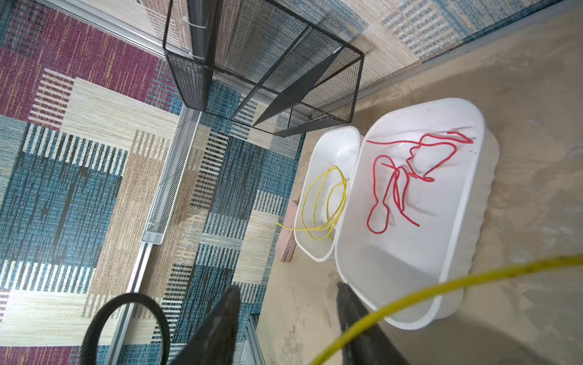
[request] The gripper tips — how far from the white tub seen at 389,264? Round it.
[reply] It's 28 centimetres.
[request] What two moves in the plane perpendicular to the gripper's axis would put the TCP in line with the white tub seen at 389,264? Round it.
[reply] Move 16 centimetres right and 16 centimetres down.
